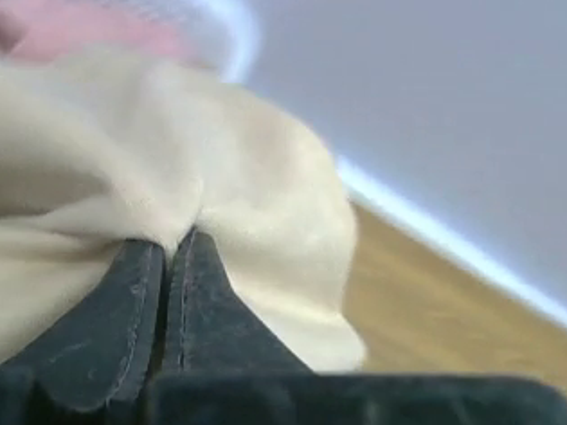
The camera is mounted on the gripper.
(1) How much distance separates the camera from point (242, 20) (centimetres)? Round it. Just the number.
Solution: 58
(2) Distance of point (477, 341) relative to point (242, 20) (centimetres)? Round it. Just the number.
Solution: 41
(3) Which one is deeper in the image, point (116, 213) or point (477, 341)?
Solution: point (477, 341)
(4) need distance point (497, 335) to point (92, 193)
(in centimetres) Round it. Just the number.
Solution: 70
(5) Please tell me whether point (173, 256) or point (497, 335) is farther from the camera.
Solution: point (497, 335)
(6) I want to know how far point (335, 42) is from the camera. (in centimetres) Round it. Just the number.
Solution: 57
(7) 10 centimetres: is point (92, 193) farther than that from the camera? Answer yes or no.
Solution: yes
